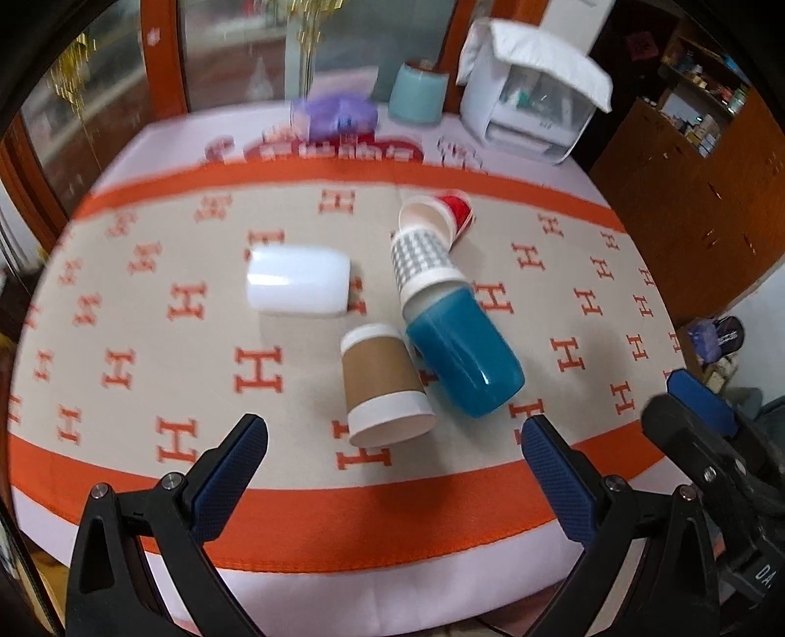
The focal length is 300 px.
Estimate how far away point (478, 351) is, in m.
0.244
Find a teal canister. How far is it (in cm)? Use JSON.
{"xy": [418, 93], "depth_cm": 44.8}
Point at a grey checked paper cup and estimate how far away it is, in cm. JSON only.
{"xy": [421, 259], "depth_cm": 26.9}
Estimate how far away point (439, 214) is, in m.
0.299
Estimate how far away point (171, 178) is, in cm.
35.3
